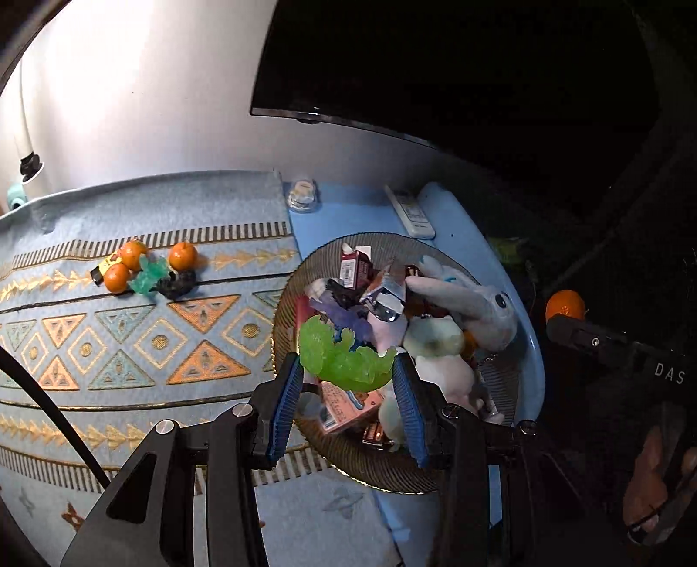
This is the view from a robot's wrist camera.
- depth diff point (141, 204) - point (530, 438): 0.222 meters
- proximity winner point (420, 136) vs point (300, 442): point (300, 442)
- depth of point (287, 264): 0.323 meters
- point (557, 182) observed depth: 0.396 meters
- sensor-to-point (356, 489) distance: 0.207 meters
